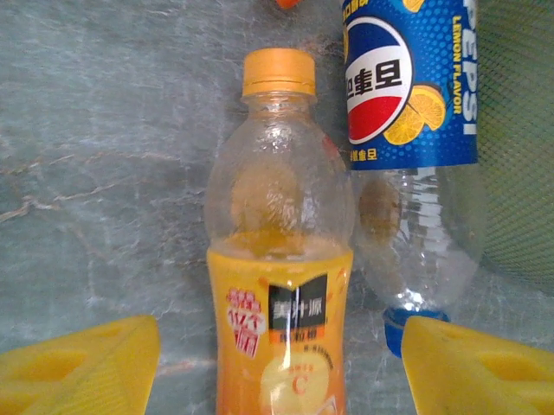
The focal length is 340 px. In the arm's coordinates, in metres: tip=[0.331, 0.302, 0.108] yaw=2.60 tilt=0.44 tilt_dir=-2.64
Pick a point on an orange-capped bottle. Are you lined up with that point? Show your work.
Orange-capped bottle: pixel (281, 259)
Going straight down, the gripper lands at: (263, 296)
Gap right in the image ~ 0.007 m
Gap up in the image ~ 0.014 m
Image right, in the arm's axes = (cos(yaw), sin(yaw)) = (cos(2.60), sin(2.60)) = (-0.857, 0.516)
Image up, in the arm's axes = (-sin(yaw), cos(yaw)) = (-0.516, -0.857)
Move = gap right * image right + gap up * image up = 0.007 * (-0.857, 0.516) + 0.014 * (-0.516, -0.857) = (-0.013, -0.008) m
Goal = tip + move = (0.331, 0.302) + (-0.013, -0.008) = (0.318, 0.294) m
Distance to move = sqrt((-0.013)**2 + (-0.008)**2) = 0.015 m
Lined up (within 0.02 m)? 0.015 < 0.02, so yes
